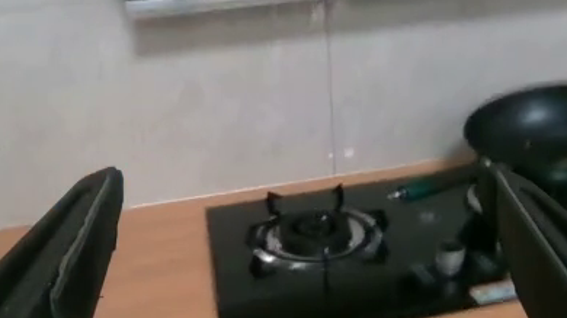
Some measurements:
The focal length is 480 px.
How far off is pixel (304,143) from pixel (561,73)? Give it in centimeters.
59.2 cm.

Roughly how far is pixel (324,32) from pixel (317,156) in the actual scene? Give it in centimeters.
27.9 cm.

Which one's further back, pixel (234,76) or pixel (317,156)?
Pixel (317,156).

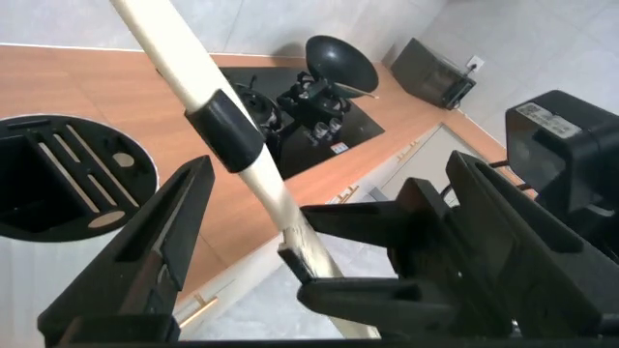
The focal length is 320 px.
How far off is pixel (194,296) from pixel (65,270)? Give it in centimeters.
24.4 cm.

Roughly how far is pixel (14,110) from pixel (441,76) in the actual scene? Give it in centimeters.
185.8 cm.

Which one's further back, pixel (441,76) or pixel (194,296)?
Pixel (441,76).

